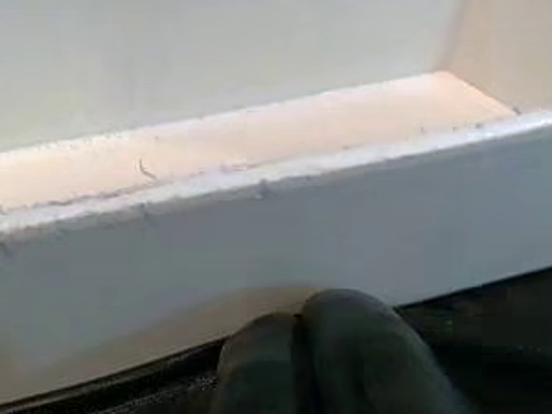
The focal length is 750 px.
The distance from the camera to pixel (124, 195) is 7 cm.
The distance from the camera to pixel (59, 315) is 8 cm.
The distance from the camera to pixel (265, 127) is 14 cm.
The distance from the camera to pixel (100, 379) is 9 cm.
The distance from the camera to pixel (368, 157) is 8 cm.
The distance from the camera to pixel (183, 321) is 9 cm.
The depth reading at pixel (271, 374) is 7 cm.
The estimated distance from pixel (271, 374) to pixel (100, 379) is 3 cm.
